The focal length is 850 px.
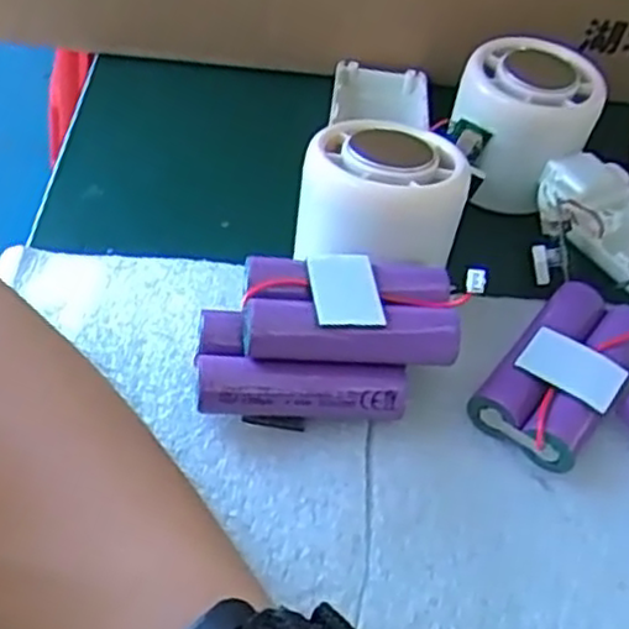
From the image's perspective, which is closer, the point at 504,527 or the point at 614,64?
the point at 504,527

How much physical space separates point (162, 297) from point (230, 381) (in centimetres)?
5.8

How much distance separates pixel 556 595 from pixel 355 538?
0.192ft

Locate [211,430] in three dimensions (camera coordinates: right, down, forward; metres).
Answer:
(-0.033, 0.037, 0.269)

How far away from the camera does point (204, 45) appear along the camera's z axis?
40.8 centimetres

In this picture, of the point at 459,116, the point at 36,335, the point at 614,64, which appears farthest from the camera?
the point at 614,64

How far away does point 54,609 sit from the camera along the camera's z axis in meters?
0.179

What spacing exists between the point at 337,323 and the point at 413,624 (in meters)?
0.086

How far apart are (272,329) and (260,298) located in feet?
0.036

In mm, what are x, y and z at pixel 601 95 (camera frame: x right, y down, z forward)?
(114, -88, 345)

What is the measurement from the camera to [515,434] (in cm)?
27.2

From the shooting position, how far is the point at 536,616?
0.802 feet

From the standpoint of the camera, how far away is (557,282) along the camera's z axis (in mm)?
318

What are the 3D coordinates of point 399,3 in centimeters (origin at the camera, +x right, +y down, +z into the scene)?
(4.3, -15.9, 43.2)

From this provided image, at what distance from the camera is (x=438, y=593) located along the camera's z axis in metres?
0.243

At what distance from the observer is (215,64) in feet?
1.363

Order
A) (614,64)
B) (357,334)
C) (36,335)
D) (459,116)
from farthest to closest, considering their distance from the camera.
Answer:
(614,64)
(459,116)
(357,334)
(36,335)

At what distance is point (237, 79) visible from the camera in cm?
41.8

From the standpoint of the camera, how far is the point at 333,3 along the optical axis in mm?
438

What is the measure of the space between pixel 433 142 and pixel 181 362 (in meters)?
0.117

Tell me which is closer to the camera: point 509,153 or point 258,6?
point 509,153
